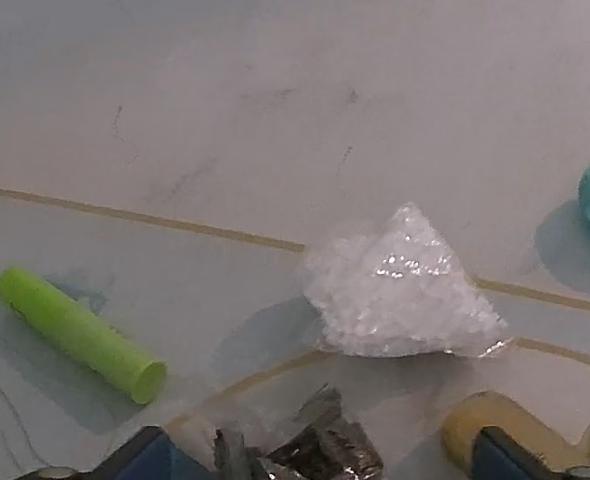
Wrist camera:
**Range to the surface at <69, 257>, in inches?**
The depth is 10.1 in.

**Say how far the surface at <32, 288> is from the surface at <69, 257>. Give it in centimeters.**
They're about 3.1 cm apart.

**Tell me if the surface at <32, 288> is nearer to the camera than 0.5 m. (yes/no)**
Yes

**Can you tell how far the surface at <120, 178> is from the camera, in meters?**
0.280 m, roughly.

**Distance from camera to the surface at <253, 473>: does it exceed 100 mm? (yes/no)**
Yes

